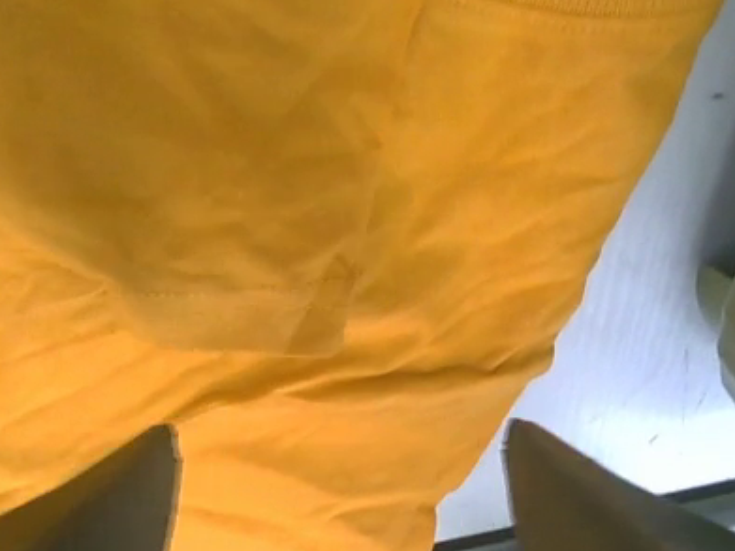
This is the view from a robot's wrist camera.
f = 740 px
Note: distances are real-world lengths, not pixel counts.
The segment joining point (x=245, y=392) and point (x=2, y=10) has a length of 5 inches.
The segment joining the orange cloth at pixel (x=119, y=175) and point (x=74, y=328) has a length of 2 inches.
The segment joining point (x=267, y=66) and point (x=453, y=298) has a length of 3 inches.
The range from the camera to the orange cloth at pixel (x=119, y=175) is 7 inches.
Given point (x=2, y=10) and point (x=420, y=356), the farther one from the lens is point (x=420, y=356).
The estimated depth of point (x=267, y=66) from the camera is 7 inches.
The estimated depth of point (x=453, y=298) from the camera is 9 inches.
